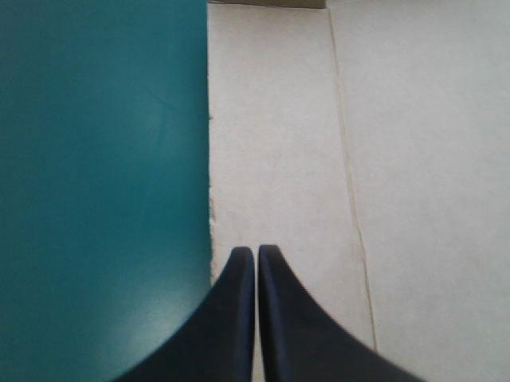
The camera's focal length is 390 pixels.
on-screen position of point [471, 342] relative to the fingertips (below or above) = below
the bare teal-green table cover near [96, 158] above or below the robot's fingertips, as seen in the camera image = above
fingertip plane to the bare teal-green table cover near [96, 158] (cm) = 20.1
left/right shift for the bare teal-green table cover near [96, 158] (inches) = left: 4.9
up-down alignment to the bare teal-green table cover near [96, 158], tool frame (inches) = down: 1.2
